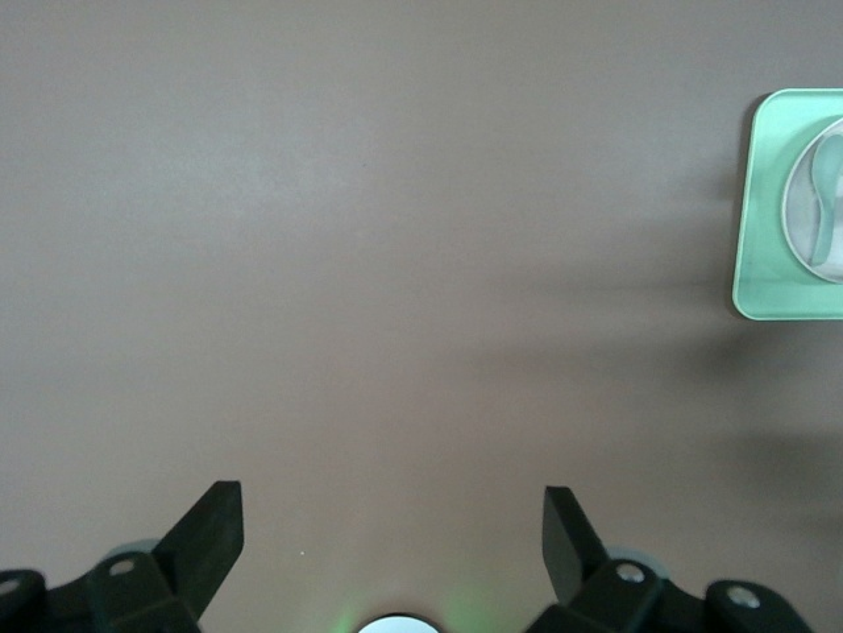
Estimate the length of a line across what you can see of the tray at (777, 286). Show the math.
Actual size ~ 26.8 cm
Opposite edges: (787, 90), (787, 319)
Size in pixels = 319 - 90 = 229 px
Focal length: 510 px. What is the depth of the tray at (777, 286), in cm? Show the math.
Depth = focal length * actual size / size in pixels = 510 * 26.8 / 229 = 59.7 cm
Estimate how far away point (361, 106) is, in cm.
58.0
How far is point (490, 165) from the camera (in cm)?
59.4
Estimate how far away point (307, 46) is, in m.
0.566
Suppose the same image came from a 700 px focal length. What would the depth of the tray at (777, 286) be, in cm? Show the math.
Depth = focal length * actual size / size in pixels = 700 * 26.8 / 229 = 81.9 cm
